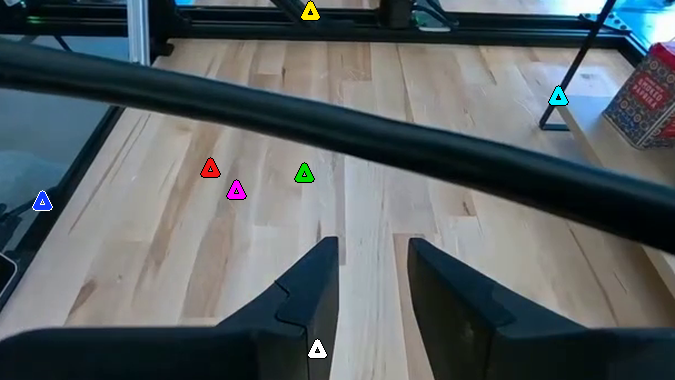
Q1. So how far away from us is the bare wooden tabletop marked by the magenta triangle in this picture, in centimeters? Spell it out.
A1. thirty-six centimetres

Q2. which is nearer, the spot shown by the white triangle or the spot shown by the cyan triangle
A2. the spot shown by the white triangle

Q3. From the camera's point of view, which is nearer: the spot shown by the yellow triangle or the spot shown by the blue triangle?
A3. the spot shown by the blue triangle

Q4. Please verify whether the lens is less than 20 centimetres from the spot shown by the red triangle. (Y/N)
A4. N

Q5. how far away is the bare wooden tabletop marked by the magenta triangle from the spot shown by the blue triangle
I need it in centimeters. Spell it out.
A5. eighteen centimetres

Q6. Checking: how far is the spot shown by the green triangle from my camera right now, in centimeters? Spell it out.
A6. thirty-eight centimetres

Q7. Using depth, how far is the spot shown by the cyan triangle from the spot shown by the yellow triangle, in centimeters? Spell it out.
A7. thirty-eight centimetres

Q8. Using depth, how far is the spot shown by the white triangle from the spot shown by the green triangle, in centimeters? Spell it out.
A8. thirty-two centimetres

